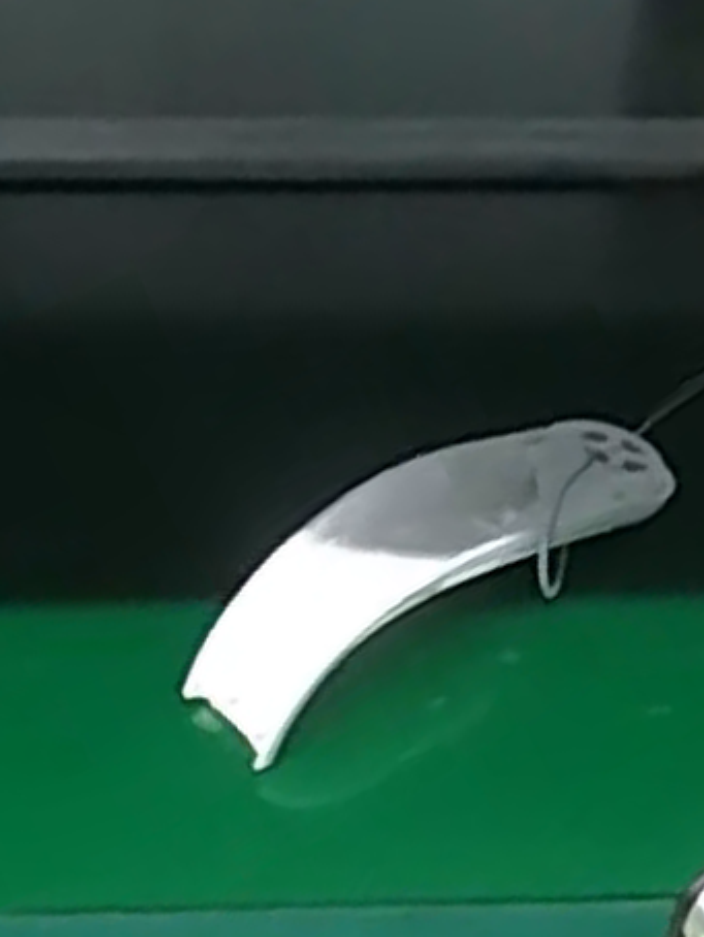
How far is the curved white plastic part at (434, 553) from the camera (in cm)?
54.4
